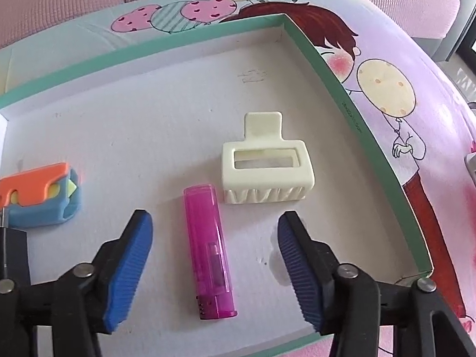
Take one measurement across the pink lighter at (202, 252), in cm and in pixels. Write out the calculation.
True size: about 2.0 cm
Edge pixels: (190, 255), (225, 249)
Apparent size = sqrt((225 - 190)^2 + (255 - 249)^2) = 36 px
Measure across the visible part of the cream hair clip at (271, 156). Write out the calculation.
True size: about 5.1 cm
Edge pixels: (221, 159), (309, 155)
Apparent size = sqrt((309 - 221)^2 + (159 - 155)^2) = 88 px
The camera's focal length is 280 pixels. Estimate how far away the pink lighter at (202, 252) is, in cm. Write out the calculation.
Depth = focal length * true size / apparent size = 280 * 2.0 / 36 = 15.6 cm
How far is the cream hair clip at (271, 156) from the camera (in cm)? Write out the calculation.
Depth = focal length * true size / apparent size = 280 * 5.1 / 88 = 16.2 cm
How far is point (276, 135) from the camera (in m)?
0.170
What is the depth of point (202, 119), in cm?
21.0
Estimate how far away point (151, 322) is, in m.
0.139
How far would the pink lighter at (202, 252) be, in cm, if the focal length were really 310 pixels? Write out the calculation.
Depth = focal length * true size / apparent size = 310 * 2.0 / 36 = 17.2 cm
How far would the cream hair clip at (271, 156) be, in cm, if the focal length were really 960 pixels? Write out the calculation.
Depth = focal length * true size / apparent size = 960 * 5.1 / 88 = 55.6 cm
